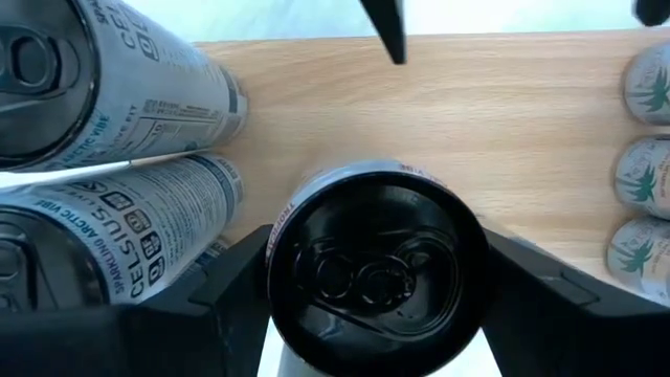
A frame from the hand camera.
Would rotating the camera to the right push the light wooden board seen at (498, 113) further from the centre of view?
no
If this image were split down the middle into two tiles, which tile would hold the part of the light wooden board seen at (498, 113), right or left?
right
